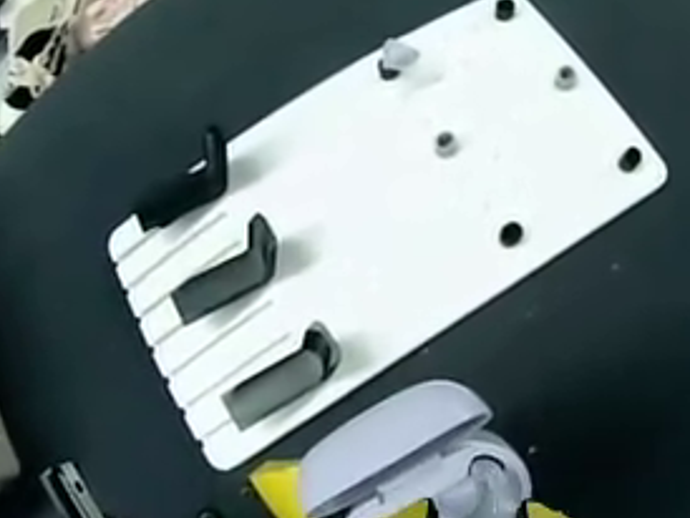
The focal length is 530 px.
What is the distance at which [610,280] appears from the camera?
25.2 cm

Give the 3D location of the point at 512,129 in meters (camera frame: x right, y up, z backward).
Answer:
(0.088, 0.072, -0.274)

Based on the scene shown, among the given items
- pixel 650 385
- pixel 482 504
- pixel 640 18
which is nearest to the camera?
pixel 482 504

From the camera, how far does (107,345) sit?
311mm

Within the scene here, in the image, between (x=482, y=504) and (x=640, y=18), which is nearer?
(x=482, y=504)

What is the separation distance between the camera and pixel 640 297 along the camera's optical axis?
24.7cm

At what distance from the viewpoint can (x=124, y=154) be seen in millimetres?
339

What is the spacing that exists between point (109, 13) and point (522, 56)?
602mm

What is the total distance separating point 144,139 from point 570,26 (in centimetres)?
28.3

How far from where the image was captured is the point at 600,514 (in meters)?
0.23

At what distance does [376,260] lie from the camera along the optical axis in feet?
0.90

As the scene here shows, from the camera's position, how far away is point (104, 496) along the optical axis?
0.956ft

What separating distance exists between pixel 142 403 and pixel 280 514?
199 mm

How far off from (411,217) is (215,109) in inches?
5.96

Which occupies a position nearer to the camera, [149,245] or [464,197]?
[464,197]

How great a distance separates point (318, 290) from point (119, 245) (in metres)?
0.14

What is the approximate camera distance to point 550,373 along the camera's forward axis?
250 mm

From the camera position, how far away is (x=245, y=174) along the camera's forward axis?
0.990ft

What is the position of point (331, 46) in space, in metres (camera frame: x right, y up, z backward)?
(-0.014, 0.134, -0.320)

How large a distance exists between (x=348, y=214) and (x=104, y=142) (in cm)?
19.7

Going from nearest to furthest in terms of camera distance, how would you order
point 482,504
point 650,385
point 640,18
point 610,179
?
point 482,504 → point 650,385 → point 610,179 → point 640,18

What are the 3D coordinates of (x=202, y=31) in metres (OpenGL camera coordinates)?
(-0.109, 0.161, -0.348)

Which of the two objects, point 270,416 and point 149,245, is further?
point 149,245
